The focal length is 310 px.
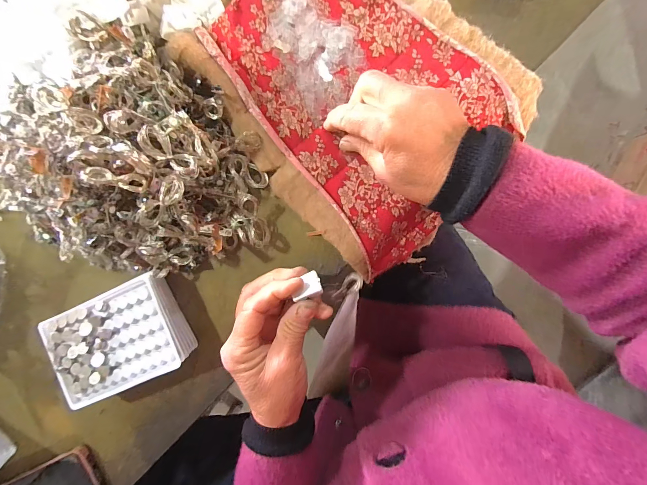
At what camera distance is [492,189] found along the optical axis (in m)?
0.220

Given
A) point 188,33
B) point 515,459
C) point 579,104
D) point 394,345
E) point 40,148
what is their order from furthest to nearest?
point 579,104
point 394,345
point 188,33
point 40,148
point 515,459

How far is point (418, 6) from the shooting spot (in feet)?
0.921

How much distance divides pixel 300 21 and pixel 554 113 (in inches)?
39.61

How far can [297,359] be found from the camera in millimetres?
259

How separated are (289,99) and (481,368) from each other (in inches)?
14.25

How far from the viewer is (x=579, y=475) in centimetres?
18.2

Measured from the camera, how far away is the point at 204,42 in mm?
282

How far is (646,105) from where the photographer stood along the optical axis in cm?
92.8

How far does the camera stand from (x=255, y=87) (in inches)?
12.03

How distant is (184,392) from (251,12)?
0.401 m

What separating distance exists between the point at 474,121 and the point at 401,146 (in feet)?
0.381

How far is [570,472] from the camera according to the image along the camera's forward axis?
0.611 feet

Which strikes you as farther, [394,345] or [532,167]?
[394,345]

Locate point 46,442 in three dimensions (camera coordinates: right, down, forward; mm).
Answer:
(-322, 233, 358)

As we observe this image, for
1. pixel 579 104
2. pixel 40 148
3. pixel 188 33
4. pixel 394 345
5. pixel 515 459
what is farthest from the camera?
pixel 579 104

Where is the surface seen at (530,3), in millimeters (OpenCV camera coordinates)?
(194, -223, 288)

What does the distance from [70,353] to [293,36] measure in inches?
15.00

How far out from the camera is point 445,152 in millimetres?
225

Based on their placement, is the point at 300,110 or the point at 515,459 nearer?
the point at 515,459

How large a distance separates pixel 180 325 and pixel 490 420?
0.955 feet

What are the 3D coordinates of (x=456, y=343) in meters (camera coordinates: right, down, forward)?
(0.173, 0.131, 0.401)
